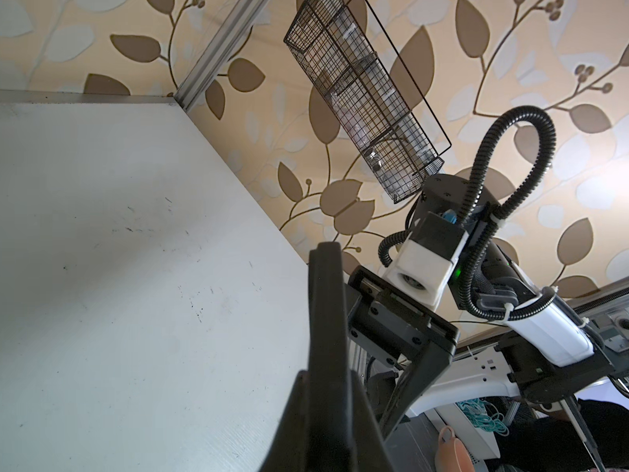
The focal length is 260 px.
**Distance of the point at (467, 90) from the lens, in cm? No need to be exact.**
approx. 55 centimetres

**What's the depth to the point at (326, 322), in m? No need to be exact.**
approx. 0.08 metres

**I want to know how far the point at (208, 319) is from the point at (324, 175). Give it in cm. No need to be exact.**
approx. 44 centimetres

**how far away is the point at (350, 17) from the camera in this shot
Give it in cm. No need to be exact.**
approx. 53 centimetres

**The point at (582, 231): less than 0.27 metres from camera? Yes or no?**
no

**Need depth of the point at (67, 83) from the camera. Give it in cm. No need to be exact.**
approx. 47 centimetres

